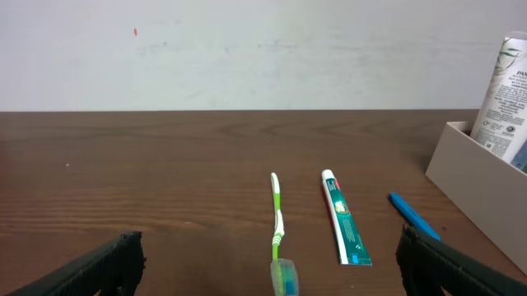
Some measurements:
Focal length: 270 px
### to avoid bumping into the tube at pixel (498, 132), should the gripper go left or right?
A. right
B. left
B.

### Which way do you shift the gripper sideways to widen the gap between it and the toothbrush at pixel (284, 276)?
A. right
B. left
B.

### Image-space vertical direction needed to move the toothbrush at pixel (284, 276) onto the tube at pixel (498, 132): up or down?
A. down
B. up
B.

